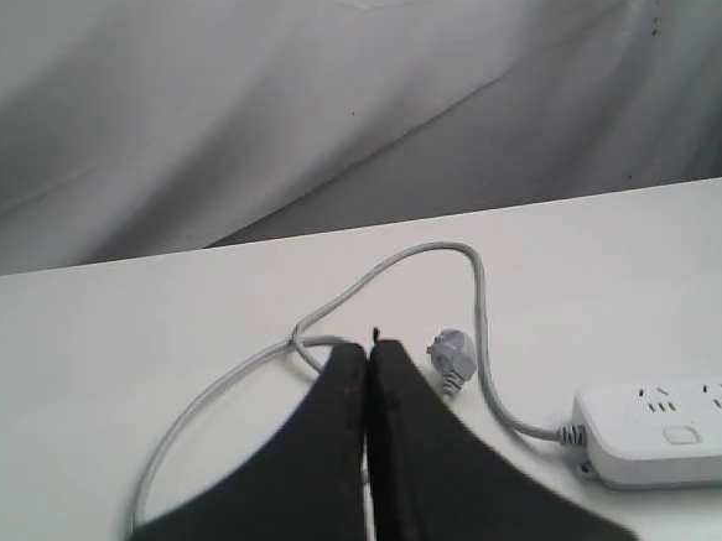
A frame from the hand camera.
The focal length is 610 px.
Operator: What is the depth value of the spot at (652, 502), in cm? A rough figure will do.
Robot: Roughly 37 centimetres from the viewpoint.
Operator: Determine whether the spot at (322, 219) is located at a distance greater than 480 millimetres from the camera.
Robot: Yes.
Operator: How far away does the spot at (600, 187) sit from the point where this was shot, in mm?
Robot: It's 1103 millimetres away.
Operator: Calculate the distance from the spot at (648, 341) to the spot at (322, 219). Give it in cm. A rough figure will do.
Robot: They're about 62 centimetres apart.
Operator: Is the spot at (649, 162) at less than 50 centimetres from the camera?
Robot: No.
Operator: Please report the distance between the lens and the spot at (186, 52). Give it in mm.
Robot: Estimated at 832 millimetres.
